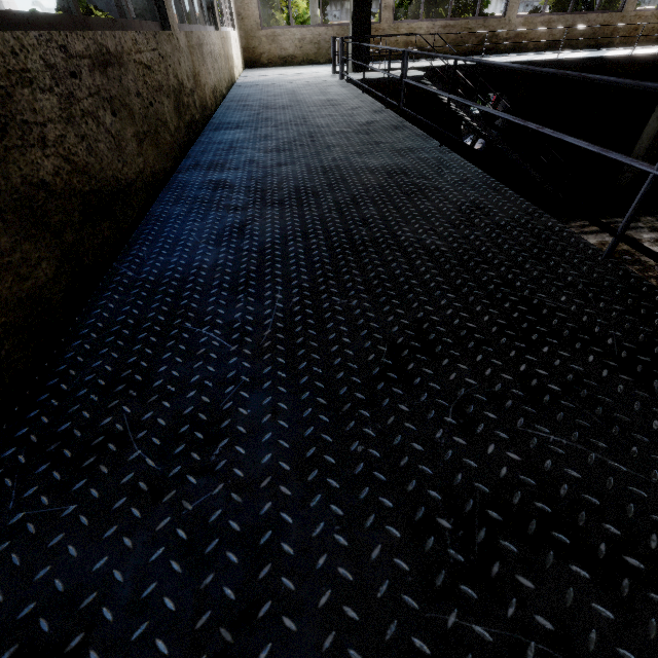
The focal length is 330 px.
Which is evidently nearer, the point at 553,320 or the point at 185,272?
the point at 553,320

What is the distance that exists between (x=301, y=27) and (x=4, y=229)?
41.9 feet

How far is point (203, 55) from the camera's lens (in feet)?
15.0

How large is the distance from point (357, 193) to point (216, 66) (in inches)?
202

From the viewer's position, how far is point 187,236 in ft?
6.37

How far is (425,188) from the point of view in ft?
7.79

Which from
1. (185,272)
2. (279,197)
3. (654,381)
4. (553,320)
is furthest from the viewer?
(279,197)

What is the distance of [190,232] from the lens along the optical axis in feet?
6.50

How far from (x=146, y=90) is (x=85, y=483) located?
2781mm

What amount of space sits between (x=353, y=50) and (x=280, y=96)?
3.91 metres

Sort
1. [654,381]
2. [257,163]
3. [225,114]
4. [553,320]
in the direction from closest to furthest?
1. [654,381]
2. [553,320]
3. [257,163]
4. [225,114]

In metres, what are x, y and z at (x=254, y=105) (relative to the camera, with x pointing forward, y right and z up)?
(5.32, -1.21, 3.62)

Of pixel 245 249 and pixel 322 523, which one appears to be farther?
pixel 245 249

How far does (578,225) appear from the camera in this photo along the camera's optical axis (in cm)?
1050

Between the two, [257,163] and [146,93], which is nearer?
[146,93]

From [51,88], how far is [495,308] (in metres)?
2.11

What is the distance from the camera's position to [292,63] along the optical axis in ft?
35.0

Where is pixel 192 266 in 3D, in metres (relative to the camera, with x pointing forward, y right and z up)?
(1.69, -0.70, 0.32)

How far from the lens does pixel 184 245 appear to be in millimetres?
1867

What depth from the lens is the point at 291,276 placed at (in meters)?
1.59

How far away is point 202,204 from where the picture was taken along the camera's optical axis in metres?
2.31

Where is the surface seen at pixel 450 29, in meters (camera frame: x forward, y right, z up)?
(10.62, 3.93, 9.68)

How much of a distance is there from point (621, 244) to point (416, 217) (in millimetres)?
11106
